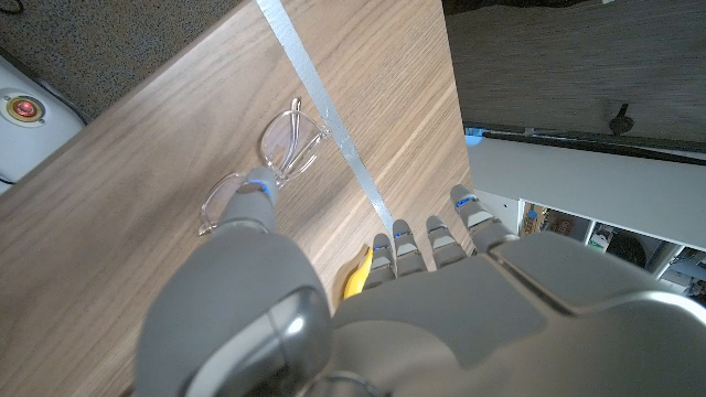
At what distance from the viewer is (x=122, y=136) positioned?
0.544ft

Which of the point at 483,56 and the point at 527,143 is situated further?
the point at 527,143

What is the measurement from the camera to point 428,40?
32.4 cm

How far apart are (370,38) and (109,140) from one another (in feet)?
0.81

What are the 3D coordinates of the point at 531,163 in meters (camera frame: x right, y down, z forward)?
(1.170, -0.285, 1.614)

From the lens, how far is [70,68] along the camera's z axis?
684mm

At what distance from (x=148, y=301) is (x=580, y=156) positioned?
2.05 meters

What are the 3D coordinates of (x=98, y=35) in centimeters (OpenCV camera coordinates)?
(-72.8, -45.9, 69.7)

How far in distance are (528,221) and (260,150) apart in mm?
1872

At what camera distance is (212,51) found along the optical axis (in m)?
0.18

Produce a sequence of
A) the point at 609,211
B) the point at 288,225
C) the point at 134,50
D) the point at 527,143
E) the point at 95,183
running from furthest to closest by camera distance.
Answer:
the point at 527,143
the point at 609,211
the point at 134,50
the point at 288,225
the point at 95,183

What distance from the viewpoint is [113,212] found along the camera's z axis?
174 mm

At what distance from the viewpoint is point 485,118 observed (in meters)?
1.81

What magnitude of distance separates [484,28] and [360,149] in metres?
1.56

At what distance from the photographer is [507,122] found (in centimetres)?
171.9

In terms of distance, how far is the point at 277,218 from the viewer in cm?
26.0

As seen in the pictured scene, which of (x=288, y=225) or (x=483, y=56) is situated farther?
(x=483, y=56)

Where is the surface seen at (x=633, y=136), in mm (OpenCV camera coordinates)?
(1470, -360, 1285)

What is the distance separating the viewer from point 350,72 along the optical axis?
263mm

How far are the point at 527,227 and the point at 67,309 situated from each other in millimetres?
2018

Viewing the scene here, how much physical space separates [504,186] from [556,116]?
0.46 meters

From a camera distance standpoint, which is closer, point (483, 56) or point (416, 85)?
point (416, 85)

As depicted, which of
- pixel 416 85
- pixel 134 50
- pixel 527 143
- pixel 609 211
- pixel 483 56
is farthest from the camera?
pixel 527 143
